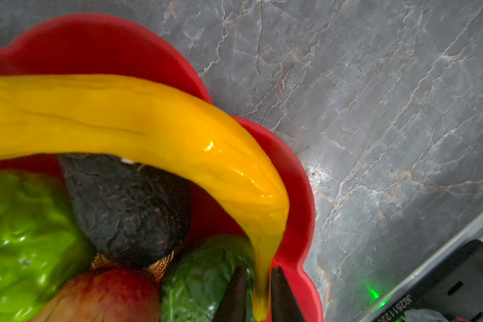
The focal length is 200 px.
the red plate located at (102, 47) lateral displacement from the jaws: 6.8 cm left.
fingers to the red plate located at (102, 47) forward along the gripper's pointing direction: 4.0 cm.
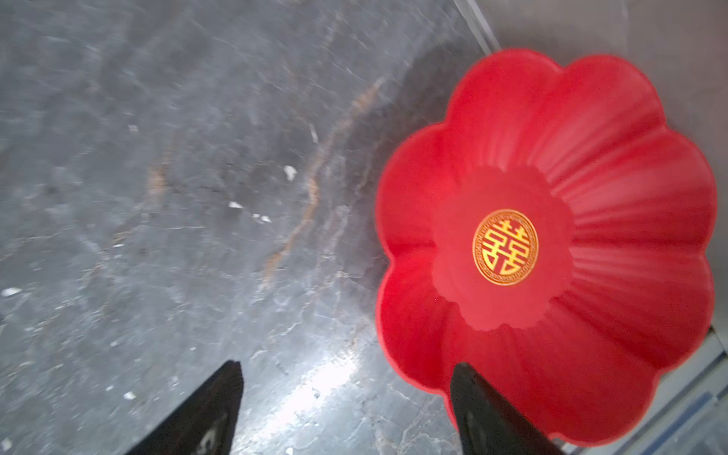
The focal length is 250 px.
the red plate located at (590, 158) lateral displacement from the jaws: 19.4 cm right.
fingers to the red plate located at (590, 158) forward along the gripper's pointing direction: 13.9 cm.
